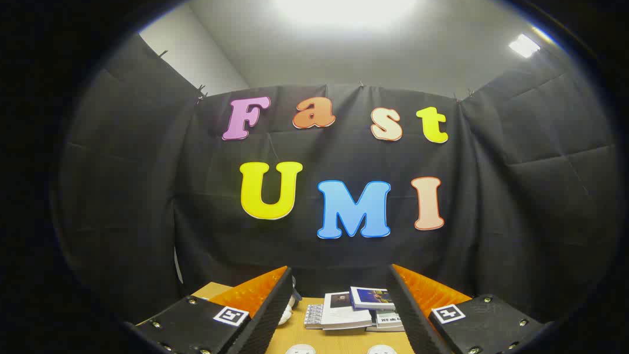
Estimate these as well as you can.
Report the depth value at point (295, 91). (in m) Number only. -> 1.059
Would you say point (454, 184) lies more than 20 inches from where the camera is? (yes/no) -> yes
